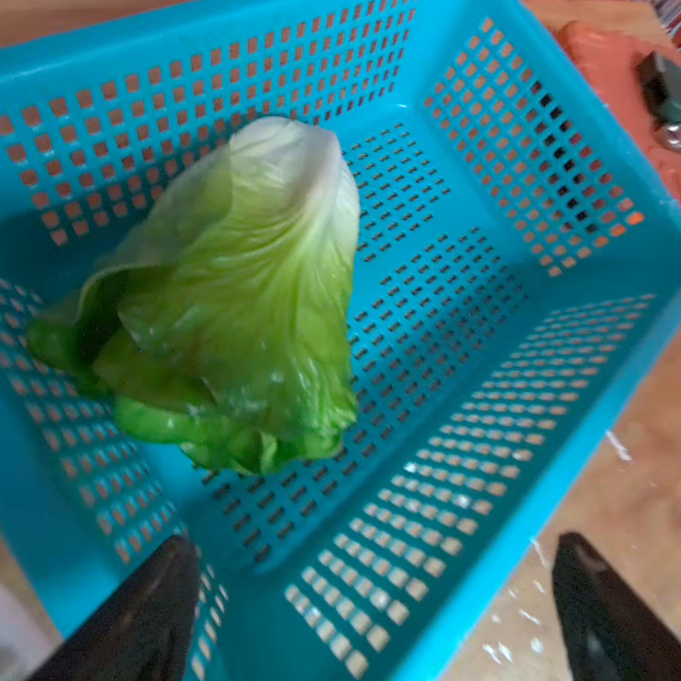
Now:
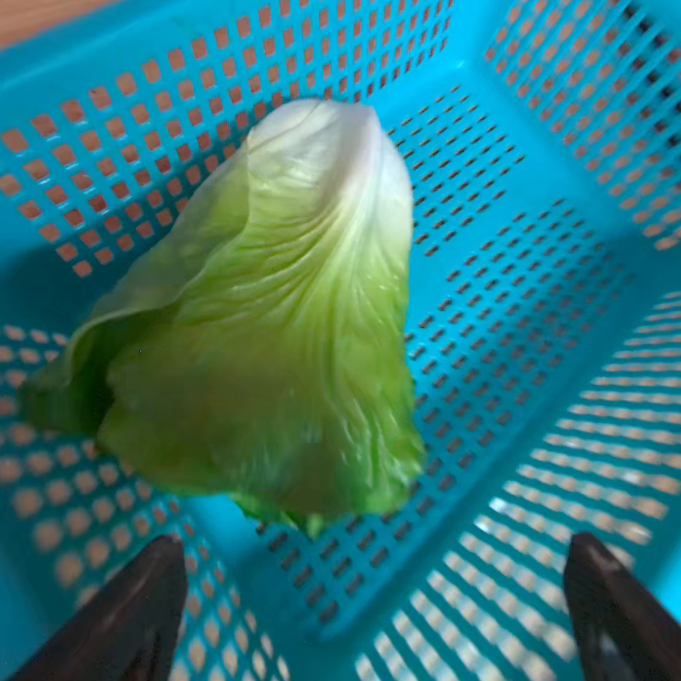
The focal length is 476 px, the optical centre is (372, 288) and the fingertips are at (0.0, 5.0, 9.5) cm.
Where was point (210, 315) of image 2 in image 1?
[200, 277]
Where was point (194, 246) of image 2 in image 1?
[188, 222]
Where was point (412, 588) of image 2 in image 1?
[337, 532]
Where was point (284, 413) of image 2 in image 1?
[256, 358]
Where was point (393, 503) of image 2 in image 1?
[329, 442]
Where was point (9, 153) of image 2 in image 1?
[25, 126]
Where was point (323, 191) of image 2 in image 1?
[292, 192]
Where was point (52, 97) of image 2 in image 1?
[70, 85]
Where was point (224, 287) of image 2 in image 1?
[211, 257]
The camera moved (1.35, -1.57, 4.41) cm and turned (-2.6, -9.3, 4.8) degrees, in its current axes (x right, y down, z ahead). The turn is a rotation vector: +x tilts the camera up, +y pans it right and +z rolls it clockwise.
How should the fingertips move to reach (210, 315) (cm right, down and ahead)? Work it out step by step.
In image 1: (200, 277)
Lens distortion: small
Without the rotation = (200, 277) rotated by (2.6, 9.3, -4.8) degrees = (282, 267)
Parallax in x = 282 - 210 = 72 px
Pixels from centre = 282 - 372 = -90 px
Depth = (focal length * move right - pixels from centre * move ahead) / parallax = (476 * 1.35 - (-90) * 4.41) / 72 = (642.6 - (-396.9)) / 72 = 1039.5 / 72 = 14.4 cm
Right of the camera = (x - centre x) * depth / focal length = (210 - 372) * 14.4 / 476 = -4.9 cm
Down from the camera = (y - centre y) * depth / focal length = (315 - 288) * 14.4 / 476 = 0.8 cm
Offset = (right, down, depth) - fingertips = (-4.9, 0.8, 14.4) - (0.0, 5.0, 9.5) = (-4.9, -4.2, 4.9) cm
Would the fingertips close on that exact spot? no
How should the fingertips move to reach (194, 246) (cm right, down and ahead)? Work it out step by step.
In image 1: (188, 222)
Lens distortion: small
Without the rotation = (188, 222) rotated by (2.6, 9.3, -4.8) degrees = (266, 215)
Parallax in x = 266 - 194 = 72 px
Pixels from centre = 266 - 372 = -106 px
Depth = (focal length * move right - pixels from centre * move ahead) / parallax = (476 * 1.35 - (-106) * 4.41) / 72 = (642.6 - (-467.46)) / 72 = 1110.06 / 72 = 15.4 cm
Right of the camera = (x - centre x) * depth / focal length = (194 - 372) * 15.4 / 476 = -5.8 cm
Down from the camera = (y - centre y) * depth / focal length = (246 - 288) * 15.4 / 476 = -1.4 cm
Offset = (right, down, depth) - fingertips = (-5.8, -1.4, 15.4) - (0.0, 5.0, 9.5) = (-5.8, -6.4, 5.9) cm
Would the fingertips close on that exact spot? no
